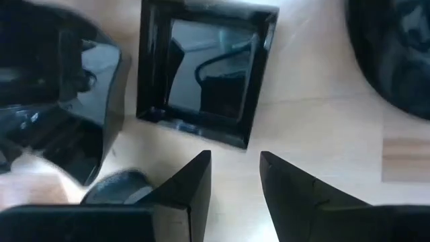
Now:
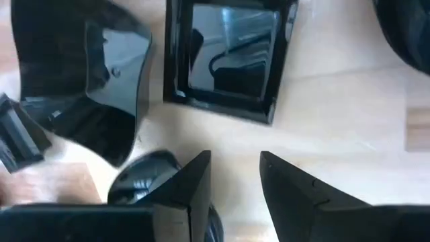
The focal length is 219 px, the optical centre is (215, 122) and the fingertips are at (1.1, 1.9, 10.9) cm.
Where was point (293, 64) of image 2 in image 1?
[269, 88]
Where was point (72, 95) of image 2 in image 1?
[43, 105]
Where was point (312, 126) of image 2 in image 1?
[287, 153]
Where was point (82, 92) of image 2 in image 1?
[55, 102]
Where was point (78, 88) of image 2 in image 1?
[49, 97]
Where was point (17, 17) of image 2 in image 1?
out of view
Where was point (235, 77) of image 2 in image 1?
[215, 95]
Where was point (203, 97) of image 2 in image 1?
[178, 117]
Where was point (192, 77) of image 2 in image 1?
[169, 93]
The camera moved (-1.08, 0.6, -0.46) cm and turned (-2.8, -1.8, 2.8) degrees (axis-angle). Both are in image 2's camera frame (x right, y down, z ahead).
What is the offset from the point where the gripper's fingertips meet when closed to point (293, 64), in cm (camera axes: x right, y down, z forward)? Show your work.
In image 1: (269, 88)
Lens distortion: small
Without the rotation = (269, 88) rotated by (2.8, 1.8, -2.8) degrees = (275, 74)
Disparity in x = 275 − 293 = -18 px
Pixels from centre = 275 − 215 = 60 px
Depth = (focal length × move right − pixels from centre × move ahead) / disparity = (219 × (-1.08) − 60 × (-0.46)) / (-18) = (-236.52 − (-27.6)) / (-18) = -208.92 / (-18) = 11.6 cm
Right of the camera = (x − centre x) × depth / focal length = (293 − 215) × 11.6 / 219 = 4.1 cm
Down from the camera = (y − centre y) × depth / focal length = (64 − 122) × 11.6 / 219 = -3.1 cm
Offset = (right, down, depth) − fingertips = (4.1, -3.1, 11.6) − (1.1, 1.9, 10.9) = (3.0, -5.0, 0.7) cm
Between the fingers? no
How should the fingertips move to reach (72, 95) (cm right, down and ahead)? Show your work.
In image 1: (43, 105)
Lens distortion: small
Without the rotation = (43, 105) rotated by (2.8, 1.8, -2.8) degrees = (52, 103)
Disparity in x = 52 − 72 = -20 px
Pixels from centre = 52 − 215 = -163 px
Depth = (focal length × move right − pixels from centre × move ahead) / disparity = (219 × (-1.08) − (-163) × (-0.46)) / (-20) = (-236.52 − 74.98) / (-20) = -311.5 / (-20) = 15.6 cm
Right of the camera = (x − centre x) × depth / focal length = (72 − 215) × 15.6 / 219 = -10.2 cm
Down from the camera = (y − centre y) × depth / focal length = (95 − 122) × 15.6 / 219 = -1.9 cm
Offset = (right, down, depth) − fingertips = (-10.2, -1.9, 15.6) − (1.1, 1.9, 10.9) = (-11.3, -3.8, 4.7) cm
Between the fingers? no
